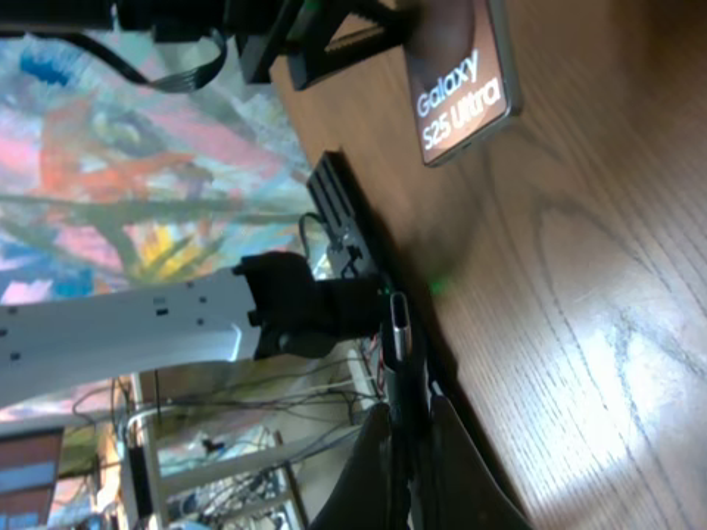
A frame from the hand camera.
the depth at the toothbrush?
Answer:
I don't see any toothbrush in this image.
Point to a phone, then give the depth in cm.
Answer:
[463, 80], 22.4 cm
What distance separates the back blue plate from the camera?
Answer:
No back blue plate in view, so I can't say.
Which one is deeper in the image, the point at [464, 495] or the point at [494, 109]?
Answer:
The point at [494, 109].
